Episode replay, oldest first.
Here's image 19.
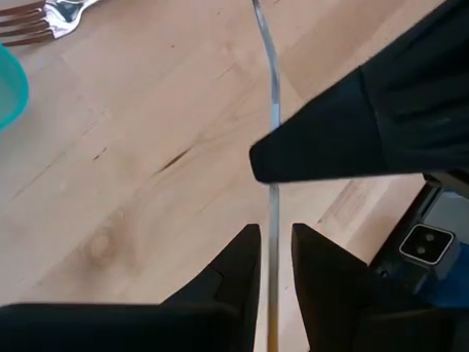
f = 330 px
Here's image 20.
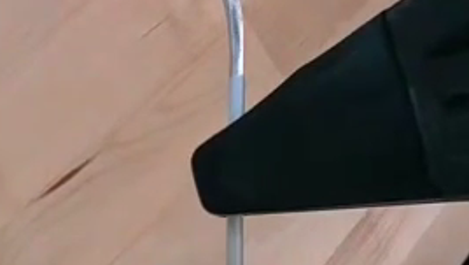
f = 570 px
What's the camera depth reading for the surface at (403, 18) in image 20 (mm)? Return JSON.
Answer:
{"result_mm": 90}
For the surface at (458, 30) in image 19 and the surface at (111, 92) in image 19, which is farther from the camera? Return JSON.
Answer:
{"result": "surface at (111, 92) in image 19"}
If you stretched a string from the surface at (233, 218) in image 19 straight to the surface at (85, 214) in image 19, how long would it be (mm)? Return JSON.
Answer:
{"result_mm": 111}
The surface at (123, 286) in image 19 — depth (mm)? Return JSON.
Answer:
{"result_mm": 237}
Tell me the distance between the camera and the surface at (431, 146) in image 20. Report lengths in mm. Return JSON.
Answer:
{"result_mm": 89}
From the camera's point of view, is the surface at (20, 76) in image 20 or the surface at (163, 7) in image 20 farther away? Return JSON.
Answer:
{"result": "surface at (163, 7) in image 20"}
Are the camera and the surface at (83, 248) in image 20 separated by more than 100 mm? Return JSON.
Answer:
{"result": true}
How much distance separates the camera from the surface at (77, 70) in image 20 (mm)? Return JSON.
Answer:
{"result_mm": 246}
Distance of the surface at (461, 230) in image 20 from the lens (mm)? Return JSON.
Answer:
{"result_mm": 394}
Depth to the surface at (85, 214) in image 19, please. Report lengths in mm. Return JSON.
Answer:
{"result_mm": 223}
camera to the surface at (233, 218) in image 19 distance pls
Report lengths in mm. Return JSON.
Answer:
{"result_mm": 274}
